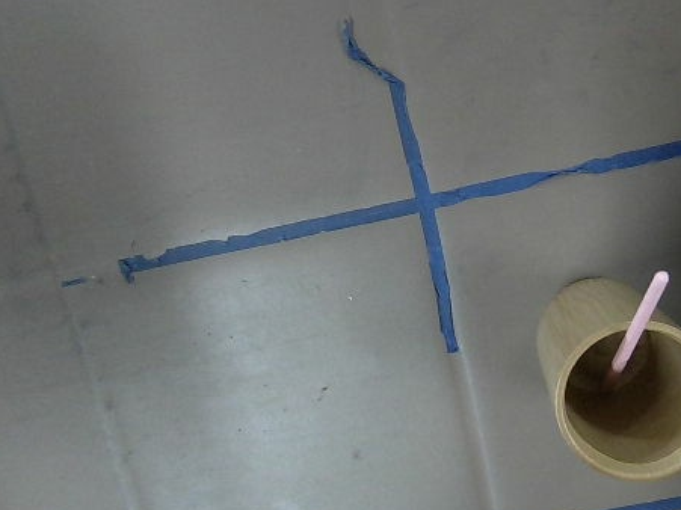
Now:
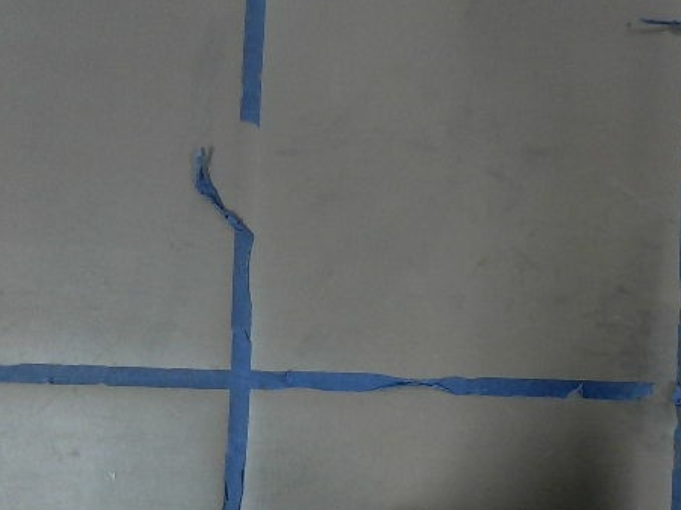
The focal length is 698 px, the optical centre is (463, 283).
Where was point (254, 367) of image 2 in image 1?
[432, 191]
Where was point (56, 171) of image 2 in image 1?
[238, 72]
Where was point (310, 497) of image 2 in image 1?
[501, 280]
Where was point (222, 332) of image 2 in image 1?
[401, 169]
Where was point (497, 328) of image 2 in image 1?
[620, 109]
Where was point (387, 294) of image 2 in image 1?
[523, 105]
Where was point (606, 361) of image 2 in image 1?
out of view
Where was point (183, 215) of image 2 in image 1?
[344, 81]
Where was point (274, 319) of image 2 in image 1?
[437, 148]
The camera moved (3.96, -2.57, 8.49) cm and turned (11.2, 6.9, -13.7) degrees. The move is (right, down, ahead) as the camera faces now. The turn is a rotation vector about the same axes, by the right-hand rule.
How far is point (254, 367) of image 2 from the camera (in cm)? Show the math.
In image 1: (432, 191)
Lens distortion: small
With the camera's turn undone = (432, 191) rotated by (-11.2, -6.9, 13.7) degrees = (355, 312)
Shift in x = 355 - 254 = 101 px
Pixels from centre = 355 - 463 = -108 px
Depth = (focal length * move right - pixels from centre * move ahead) / shift = (698 * 3.96 - (-108) * 8.49) / 101 = (2764.08 - (-916.92)) / 101 = 3681 / 101 = 36.4 cm
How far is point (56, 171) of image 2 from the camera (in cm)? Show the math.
In image 1: (238, 72)
Lens distortion: small
With the camera's turn undone = (238, 72) rotated by (-11.2, -6.9, 13.7) degrees = (196, 151)
Shift in x = 196 - 56 = 140 px
Pixels from centre = 196 - 463 = -267 px
Depth = (focal length * move right - pixels from centre * move ahead) / shift = (698 * 3.96 - (-267) * 8.49) / 140 = (2764.08 - (-2266.83)) / 140 = 5030.91 / 140 = 35.9 cm
